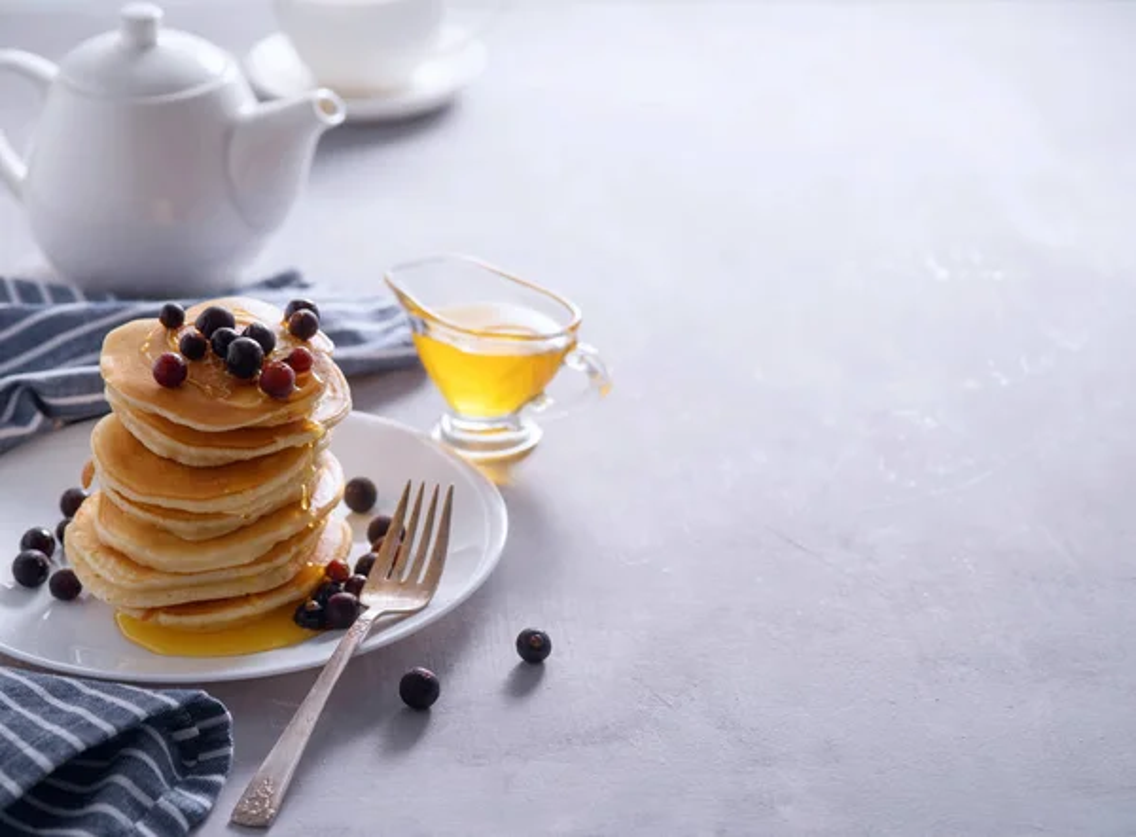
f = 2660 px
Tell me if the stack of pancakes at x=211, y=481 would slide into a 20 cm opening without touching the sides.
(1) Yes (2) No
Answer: (1) Yes
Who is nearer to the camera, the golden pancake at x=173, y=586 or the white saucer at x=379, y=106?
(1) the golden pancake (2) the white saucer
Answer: (1) the golden pancake
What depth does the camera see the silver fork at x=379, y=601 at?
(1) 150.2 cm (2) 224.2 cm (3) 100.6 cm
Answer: (3) 100.6 cm
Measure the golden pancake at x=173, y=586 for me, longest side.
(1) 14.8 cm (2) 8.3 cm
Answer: (2) 8.3 cm
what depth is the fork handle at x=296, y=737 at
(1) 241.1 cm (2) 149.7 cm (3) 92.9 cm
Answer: (3) 92.9 cm
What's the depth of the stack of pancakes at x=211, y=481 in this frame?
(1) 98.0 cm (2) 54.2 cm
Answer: (1) 98.0 cm
